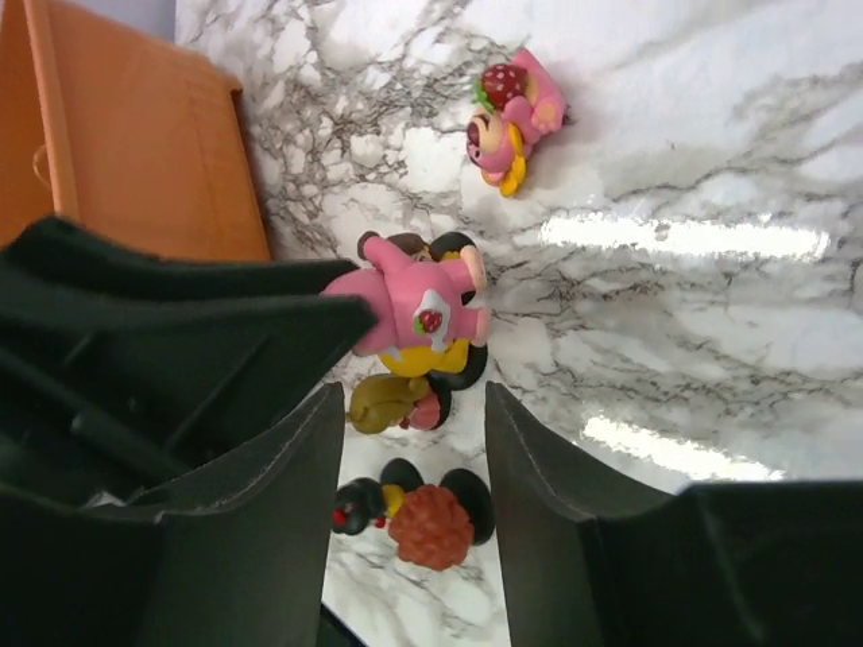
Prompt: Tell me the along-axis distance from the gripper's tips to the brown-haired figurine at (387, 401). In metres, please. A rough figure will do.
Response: 0.08 metres

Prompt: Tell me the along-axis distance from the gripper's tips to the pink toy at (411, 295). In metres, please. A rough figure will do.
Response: 0.05 metres

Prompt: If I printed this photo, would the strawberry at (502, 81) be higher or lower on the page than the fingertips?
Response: Higher

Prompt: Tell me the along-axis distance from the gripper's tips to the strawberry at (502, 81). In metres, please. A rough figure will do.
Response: 0.16 metres

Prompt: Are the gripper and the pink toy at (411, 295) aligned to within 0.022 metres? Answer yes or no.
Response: Yes

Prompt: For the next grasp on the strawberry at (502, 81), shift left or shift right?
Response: Right

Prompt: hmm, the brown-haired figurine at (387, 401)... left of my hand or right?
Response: Left

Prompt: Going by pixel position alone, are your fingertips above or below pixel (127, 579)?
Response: Above

